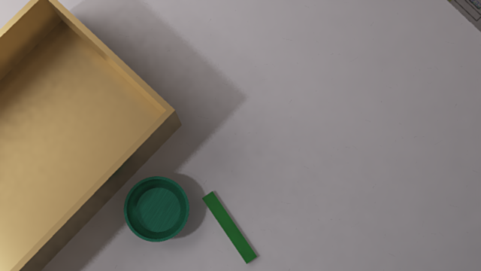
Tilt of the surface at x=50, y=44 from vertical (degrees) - 90°
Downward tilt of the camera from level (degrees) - 80°
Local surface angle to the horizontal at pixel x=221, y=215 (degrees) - 0°
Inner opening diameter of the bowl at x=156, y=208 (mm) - 86 mm
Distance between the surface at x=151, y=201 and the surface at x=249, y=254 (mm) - 162 mm
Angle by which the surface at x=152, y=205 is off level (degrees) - 0°
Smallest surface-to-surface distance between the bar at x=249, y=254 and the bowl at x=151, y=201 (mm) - 24 mm
